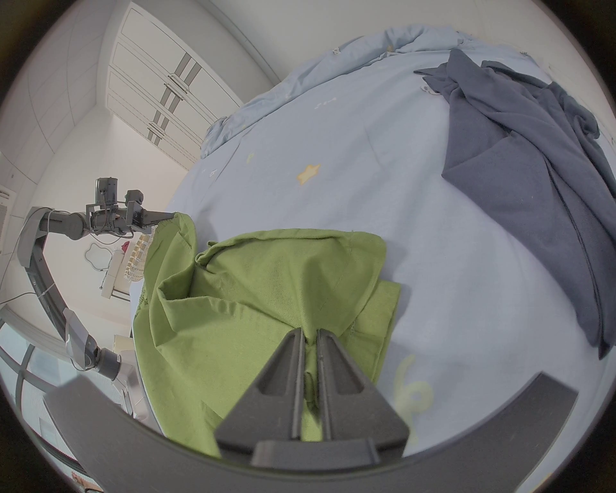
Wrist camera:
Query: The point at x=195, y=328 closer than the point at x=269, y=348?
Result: No.
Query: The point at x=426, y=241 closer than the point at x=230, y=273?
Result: Yes.
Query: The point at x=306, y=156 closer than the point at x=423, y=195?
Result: No.
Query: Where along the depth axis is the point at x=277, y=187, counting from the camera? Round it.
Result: ~8 inches.
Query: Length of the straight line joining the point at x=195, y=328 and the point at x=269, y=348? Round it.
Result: ~4 inches.
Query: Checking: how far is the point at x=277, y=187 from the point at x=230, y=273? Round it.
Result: ~5 inches.
